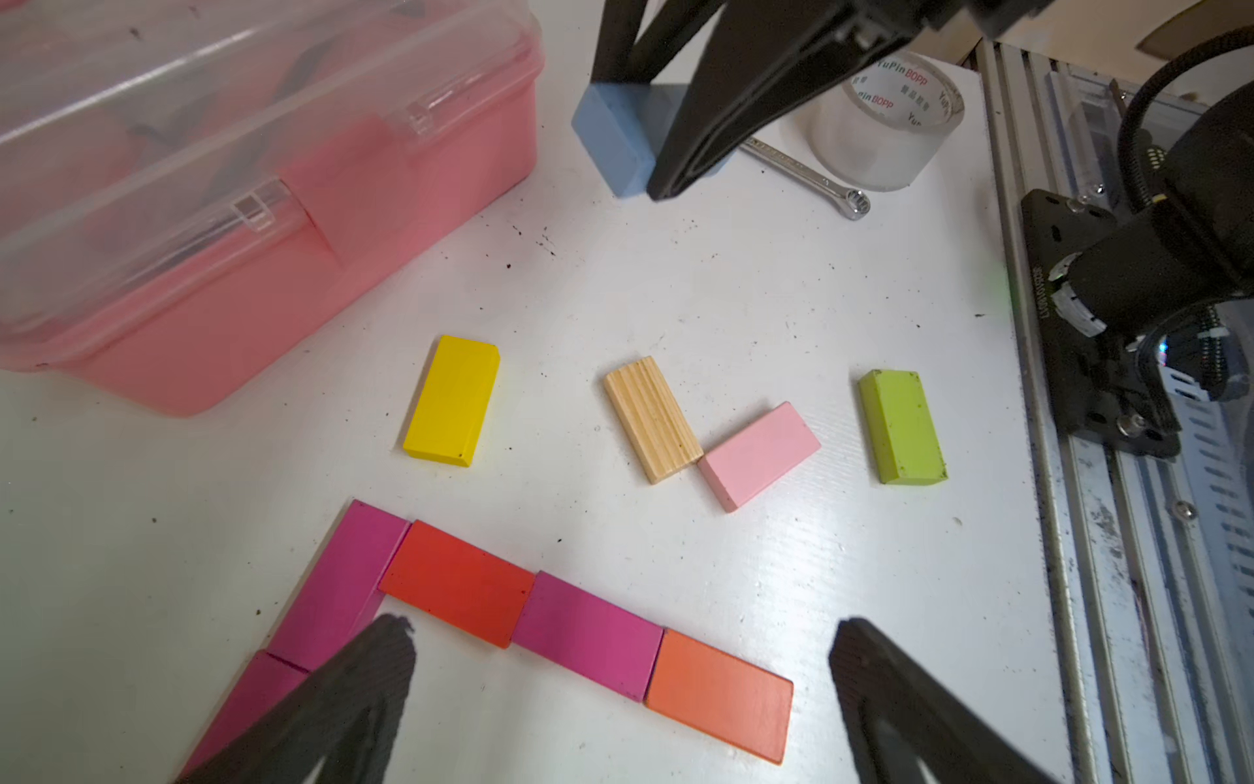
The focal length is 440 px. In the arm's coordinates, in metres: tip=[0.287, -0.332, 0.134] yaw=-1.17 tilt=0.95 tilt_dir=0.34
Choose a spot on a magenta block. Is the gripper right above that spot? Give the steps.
Magenta block: at (586, 634)
Going straight down, the gripper lands at: (603, 634)
Error right in the image ≈ -0.007 m
Error up in the image ≈ 0.000 m
Image right, in the arm's axes = (cos(yaw), sin(yaw)) = (cos(-1.17), sin(-1.17)) = (0.390, -0.921)
Image up, in the arm's axes = (-sin(yaw), cos(yaw)) = (0.921, 0.390)
Move = error right · image right + error up · image up = -0.007 · (0.390, -0.921) + 0.000 · (0.921, 0.390) = (-0.003, 0.006) m
Target = tip + move = (0.287, -0.332) + (-0.003, 0.006) = (0.284, -0.326) m
Distance to move = √((-0.003)² + 0.006²) = 0.007 m
Lined up (within 0.02 m)? 0.007 < 0.02, so yes
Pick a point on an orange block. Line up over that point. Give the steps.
Orange block: at (720, 692)
Going straight down, the gripper lands at: (603, 634)
Error right in the image ≈ 0.049 m
Error up in the image ≈ -0.020 m
Image right, in the arm's axes = (cos(yaw), sin(yaw)) = (cos(-1.17), sin(-1.17)) = (0.390, -0.921)
Image up, in the arm's axes = (-sin(yaw), cos(yaw)) = (0.921, 0.390)
Move = error right · image right + error up · image up = 0.049 · (0.390, -0.921) + (-0.020) · (0.921, 0.390) = (0.001, -0.053) m
Target = tip + move = (0.287, -0.332) + (0.001, -0.053) = (0.288, -0.385) m
Distance to move = √(0.001² + (-0.053)²) = 0.053 m
Lined up to begin with (within 0.02 m)? 0.053 ≥ 0.02, so no
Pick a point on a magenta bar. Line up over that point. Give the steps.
Magenta bar: at (340, 584)
Going straight down, the gripper lands at: (603, 634)
Error right in the image ≈ -0.111 m
Error up in the image ≈ 0.018 m
Image right, in the arm's axes = (cos(yaw), sin(yaw)) = (cos(-1.17), sin(-1.17)) = (0.390, -0.921)
Image up, in the arm's axes = (-sin(yaw), cos(yaw)) = (0.921, 0.390)
Move = error right · image right + error up · image up = -0.111 · (0.390, -0.921) + 0.018 · (0.921, 0.390) = (-0.027, 0.109) m
Target = tip + move = (0.287, -0.332) + (-0.027, 0.109) = (0.260, -0.223) m
Distance to move = √((-0.027)² + 0.109²) = 0.112 m
Lined up to begin with (within 0.02 m)? 0.112 ≥ 0.02, so no
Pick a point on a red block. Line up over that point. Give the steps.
Red block: at (458, 584)
Going straight down, the gripper lands at: (603, 634)
Error right in the image ≈ -0.063 m
Error up in the image ≈ 0.018 m
Image right, in the arm's axes = (cos(yaw), sin(yaw)) = (cos(-1.17), sin(-1.17)) = (0.390, -0.921)
Image up, in the arm's axes = (-sin(yaw), cos(yaw)) = (0.921, 0.390)
Move = error right · image right + error up · image up = -0.063 · (0.390, -0.921) + 0.018 · (0.921, 0.390) = (-0.008, 0.065) m
Target = tip + move = (0.287, -0.332) + (-0.008, 0.065) = (0.279, -0.267) m
Distance to move = √((-0.008)² + 0.065²) = 0.065 m
Lined up to begin with (within 0.02 m)? 0.065 ≥ 0.02, so no
